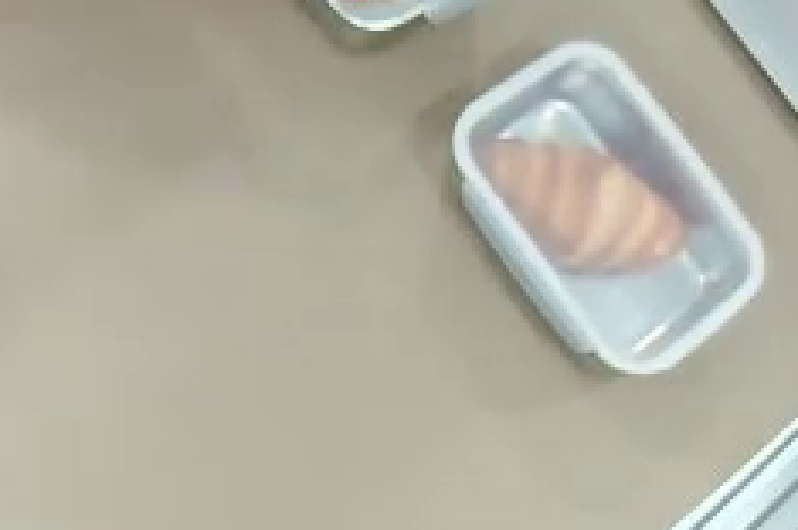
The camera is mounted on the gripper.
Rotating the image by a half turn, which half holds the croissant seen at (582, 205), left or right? left
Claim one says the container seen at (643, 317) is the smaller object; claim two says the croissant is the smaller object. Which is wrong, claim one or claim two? claim one
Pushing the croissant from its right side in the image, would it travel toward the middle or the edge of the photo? the middle
